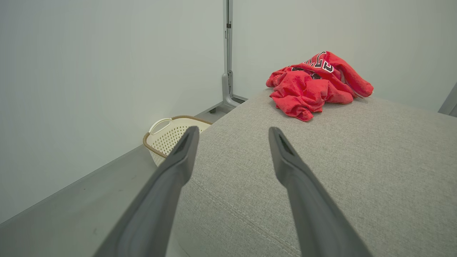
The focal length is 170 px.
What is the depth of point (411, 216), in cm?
17.7
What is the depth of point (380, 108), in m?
0.35
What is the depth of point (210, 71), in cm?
89.6
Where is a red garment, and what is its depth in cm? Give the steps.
Pixel: (302, 93)
Opposite edges: (275, 102), (354, 70)
Apparent size = √((354 − 275)² + (102 − 70)²) = 85 px
Actual size ≈ 19.2 cm
Depth = focal length × actual size / apparent size = 170 × 19.2 / 85 = 38.4 cm
